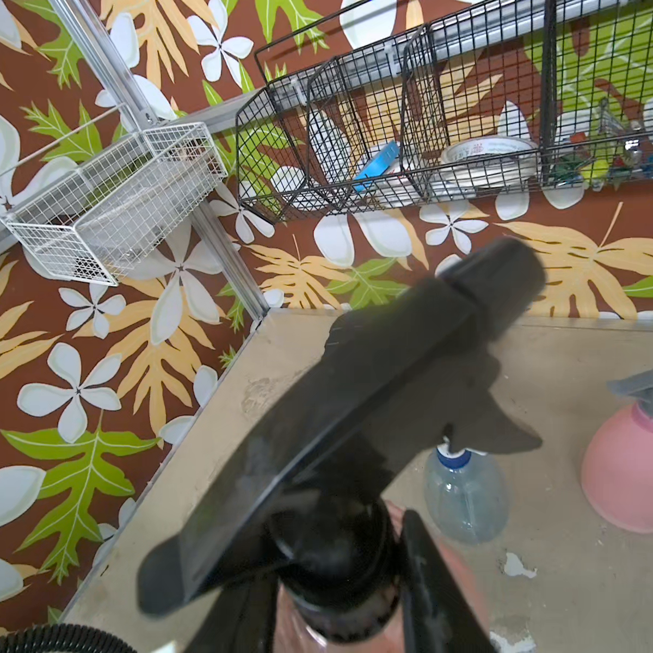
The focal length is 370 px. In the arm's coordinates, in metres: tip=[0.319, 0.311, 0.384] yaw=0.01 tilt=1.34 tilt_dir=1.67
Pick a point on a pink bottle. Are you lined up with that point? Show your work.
Pink bottle: pixel (639, 463)
Going straight down, the gripper lands at: (336, 535)
Gap right in the picture: about 0.174 m
Gap up in the picture: about 0.127 m
Picture right, in the arm's axes = (cos(yaw), sin(yaw)) = (cos(0.01), sin(0.01)) = (1.000, 0.010)
Picture up, in the arm's axes = (-sin(yaw), cos(yaw)) = (-0.010, 1.000)
Move = gap right * picture right + gap up * picture up = 0.174 * (1.000, 0.010) + 0.127 * (-0.010, 1.000) = (0.173, 0.129) m
Goal = tip + move = (0.319, 0.311) + (0.173, 0.129) = (0.492, 0.440) m
Distance to move = sqrt(0.173^2 + 0.129^2) = 0.216 m
Lined up (within 0.02 m)? 0.216 >= 0.02, so no
